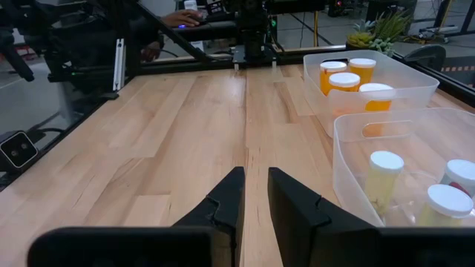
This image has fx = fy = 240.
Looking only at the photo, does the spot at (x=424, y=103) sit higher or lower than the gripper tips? higher
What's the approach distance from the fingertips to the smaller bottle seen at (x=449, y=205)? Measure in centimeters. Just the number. 4.5
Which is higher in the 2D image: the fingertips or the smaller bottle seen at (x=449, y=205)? the fingertips
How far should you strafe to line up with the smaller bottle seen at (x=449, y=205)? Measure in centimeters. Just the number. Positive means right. 14.1
